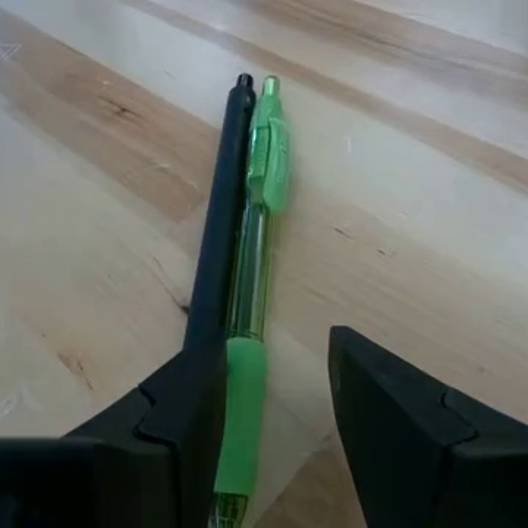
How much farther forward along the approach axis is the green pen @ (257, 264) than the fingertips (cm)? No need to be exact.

2 cm

